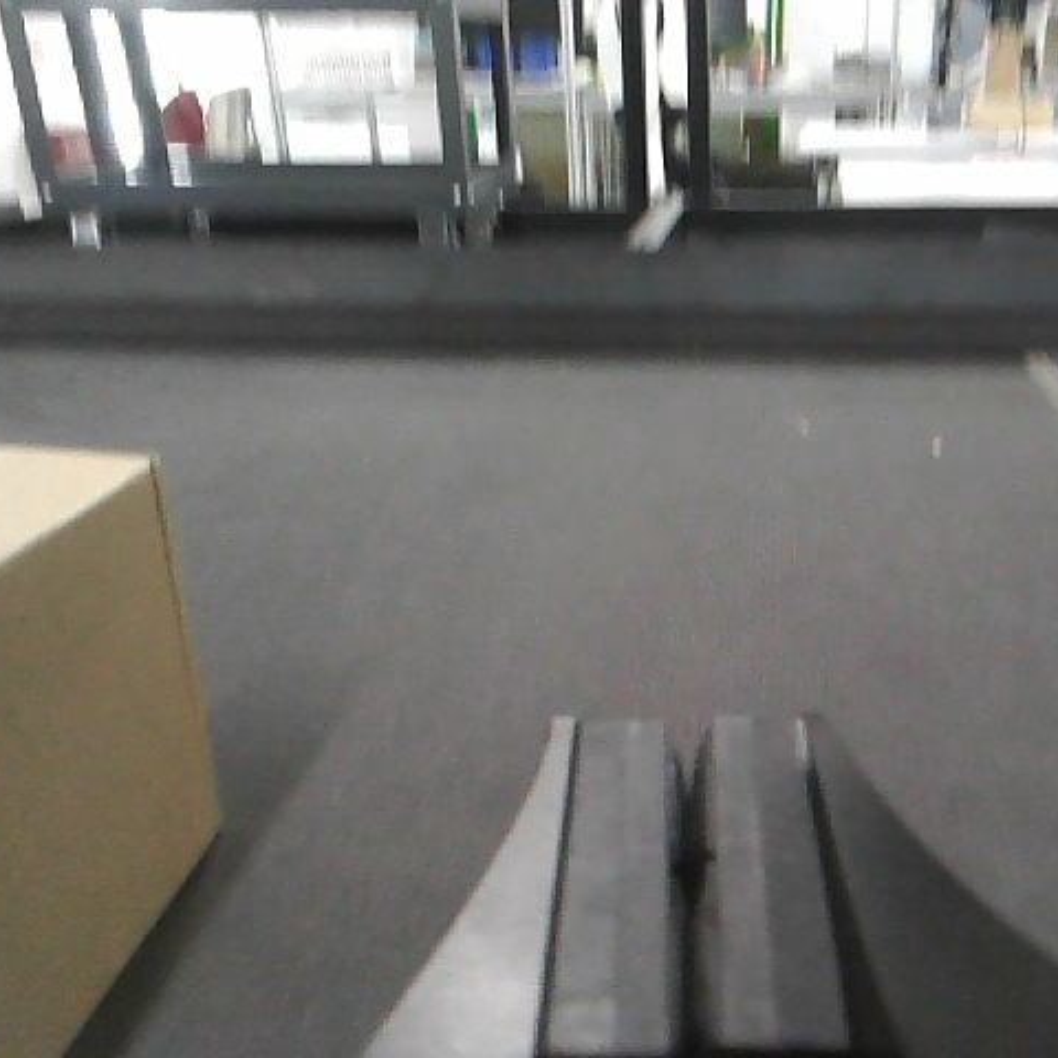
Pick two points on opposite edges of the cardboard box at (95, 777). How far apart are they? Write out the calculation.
True span ≈ 16.8 cm
Edge pixels: (95, 455), (95, 1003)
Apparent span = 1003 − 455 = 548 px
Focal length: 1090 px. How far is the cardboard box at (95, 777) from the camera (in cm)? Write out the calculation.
Depth = focal length × true span / apparent span = 1090 × 16.8 / 548 = 33.4 cm
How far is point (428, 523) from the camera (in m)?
0.662
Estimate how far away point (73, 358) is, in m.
0.989
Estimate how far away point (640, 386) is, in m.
0.908
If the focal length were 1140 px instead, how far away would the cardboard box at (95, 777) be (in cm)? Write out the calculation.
Depth = focal length × true span / apparent span = 1140 × 16.8 / 548 = 34.9 cm
